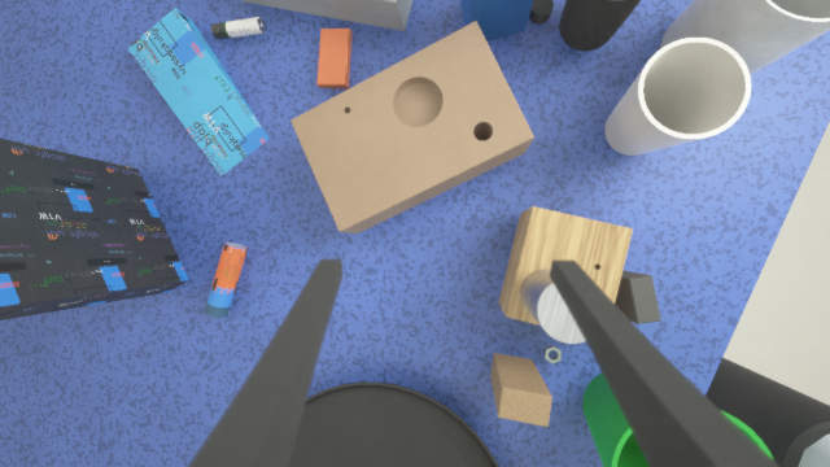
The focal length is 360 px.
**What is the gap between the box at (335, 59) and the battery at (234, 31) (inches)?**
2.4

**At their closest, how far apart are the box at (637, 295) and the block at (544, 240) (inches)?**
0.2

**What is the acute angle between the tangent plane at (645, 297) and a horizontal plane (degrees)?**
0

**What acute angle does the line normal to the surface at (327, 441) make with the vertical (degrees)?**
0

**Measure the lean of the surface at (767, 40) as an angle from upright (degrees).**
1

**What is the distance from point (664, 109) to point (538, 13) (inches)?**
5.3

